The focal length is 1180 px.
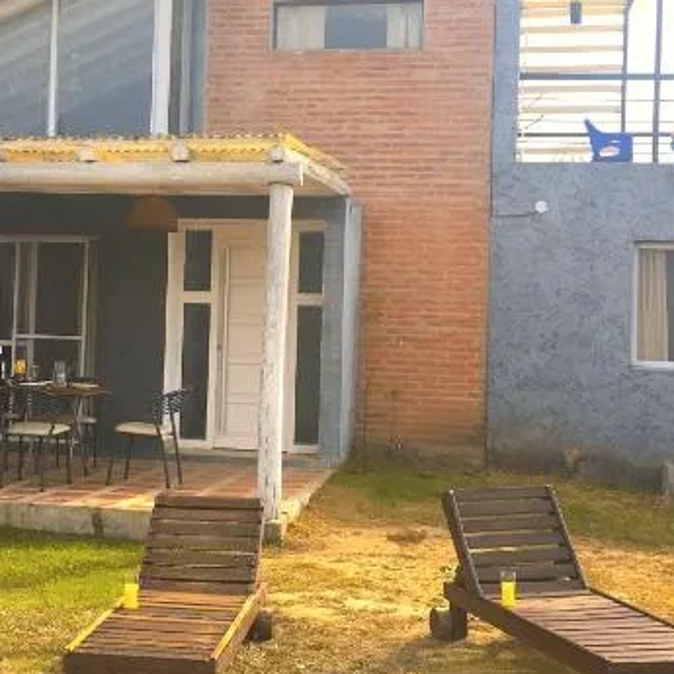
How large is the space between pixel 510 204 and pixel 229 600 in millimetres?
7713

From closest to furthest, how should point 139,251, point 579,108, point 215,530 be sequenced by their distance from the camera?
point 215,530, point 139,251, point 579,108

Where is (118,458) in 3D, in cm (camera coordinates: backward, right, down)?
(-1253, -234, 130)

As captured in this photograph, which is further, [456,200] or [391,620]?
[456,200]

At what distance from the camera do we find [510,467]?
1309 cm

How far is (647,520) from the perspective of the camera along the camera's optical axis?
11.2m

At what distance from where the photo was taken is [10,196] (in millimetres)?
12327

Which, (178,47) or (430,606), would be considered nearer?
(430,606)

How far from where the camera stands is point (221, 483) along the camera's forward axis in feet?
34.9

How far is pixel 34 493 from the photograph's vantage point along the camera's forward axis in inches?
390

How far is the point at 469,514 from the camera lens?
23.2 feet

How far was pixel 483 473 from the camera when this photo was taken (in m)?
12.9

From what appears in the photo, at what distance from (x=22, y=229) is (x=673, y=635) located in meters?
8.63

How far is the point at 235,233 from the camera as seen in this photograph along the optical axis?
1253 cm

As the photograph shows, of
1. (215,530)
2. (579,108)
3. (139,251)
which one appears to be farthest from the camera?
(579,108)

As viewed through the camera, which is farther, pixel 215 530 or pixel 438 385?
pixel 438 385

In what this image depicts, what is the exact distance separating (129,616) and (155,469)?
5710 mm

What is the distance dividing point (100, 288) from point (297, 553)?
15.5ft

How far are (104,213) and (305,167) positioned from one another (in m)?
3.61

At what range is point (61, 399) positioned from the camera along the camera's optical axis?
1219 cm

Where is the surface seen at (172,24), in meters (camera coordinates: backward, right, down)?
(-12.79, -1.81, -3.46)

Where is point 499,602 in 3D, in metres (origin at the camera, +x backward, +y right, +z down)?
(-6.51, 0.86, 1.42)

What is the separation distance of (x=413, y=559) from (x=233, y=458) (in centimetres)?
361
